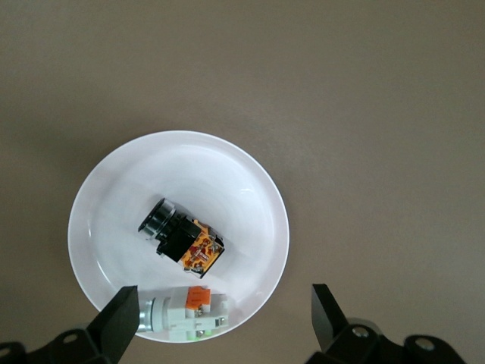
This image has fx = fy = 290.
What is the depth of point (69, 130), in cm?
24.6
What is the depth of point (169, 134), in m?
0.240
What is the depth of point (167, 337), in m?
0.250
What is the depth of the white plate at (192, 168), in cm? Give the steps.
Real size ≈ 18.6 cm
Edge pixels: (74, 202), (286, 254)
Size in pixels = sqrt((286 - 74)^2 + (254 - 202)^2) = 218 px
Depth = focal length * real size / size in pixels = 290 * 18.6 / 218 = 24.7 cm
